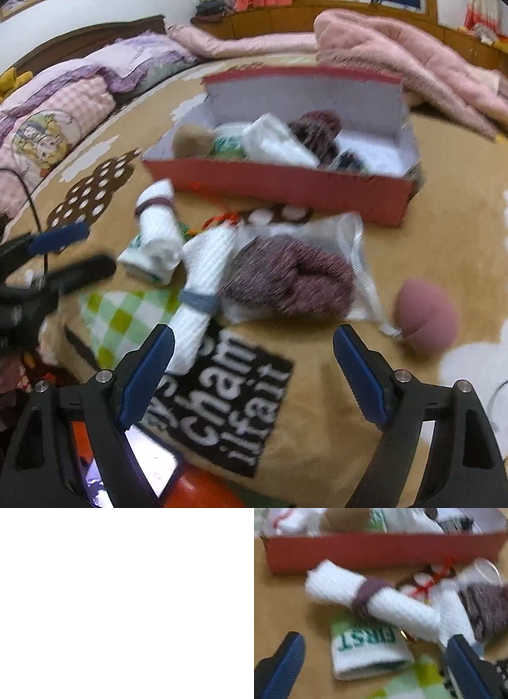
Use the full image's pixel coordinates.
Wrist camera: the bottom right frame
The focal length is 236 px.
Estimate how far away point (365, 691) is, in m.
0.156
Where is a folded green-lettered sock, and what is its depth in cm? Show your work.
Pixel: (368, 645)
Endpoints: (330, 649), (404, 639)
Span in the image = sqrt((404 - 330)^2 + (649 - 639)^2) = 75 px
Actual span: about 5.4 cm
Distance = focal length * actual span / span in the image = 236 * 5.4 / 75 = 17.0 cm
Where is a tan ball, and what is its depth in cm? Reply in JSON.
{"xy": [345, 512], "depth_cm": 19.1}
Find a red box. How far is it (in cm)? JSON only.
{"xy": [384, 548], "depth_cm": 22.1}
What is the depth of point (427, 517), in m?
0.257
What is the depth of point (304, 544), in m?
0.199
